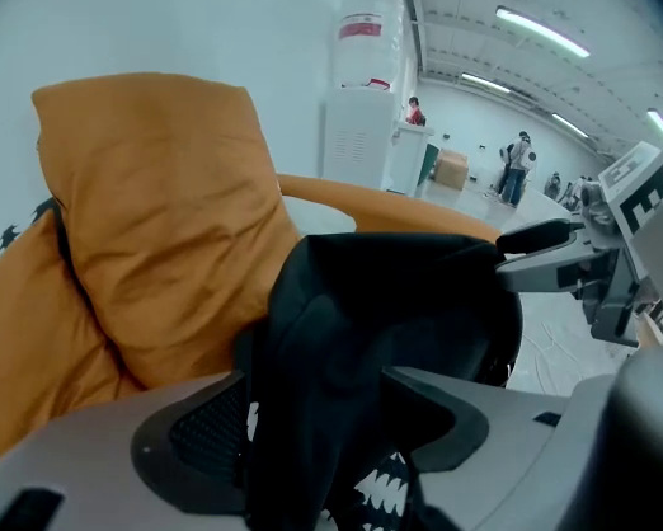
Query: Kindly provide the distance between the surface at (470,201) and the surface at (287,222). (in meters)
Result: about 3.358 meters
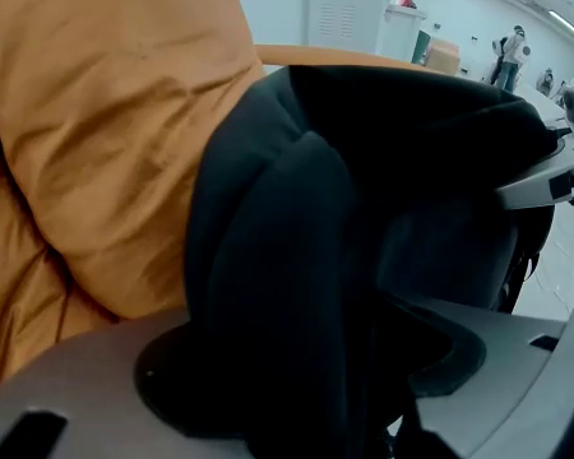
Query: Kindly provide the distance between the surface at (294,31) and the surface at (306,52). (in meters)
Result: about 0.388 meters
